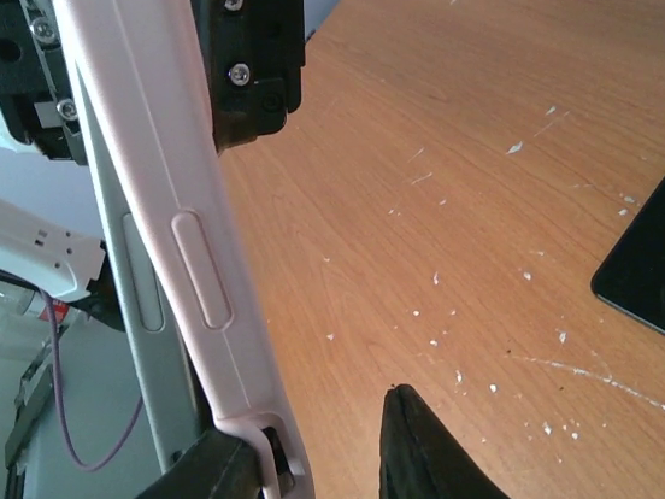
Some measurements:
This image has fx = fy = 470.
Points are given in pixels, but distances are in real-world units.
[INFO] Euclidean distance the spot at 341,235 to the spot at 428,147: 12 cm.
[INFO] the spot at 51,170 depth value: 74 cm.
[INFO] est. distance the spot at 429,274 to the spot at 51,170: 65 cm.
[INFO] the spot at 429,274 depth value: 39 cm.
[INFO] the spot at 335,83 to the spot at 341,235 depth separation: 12 cm.
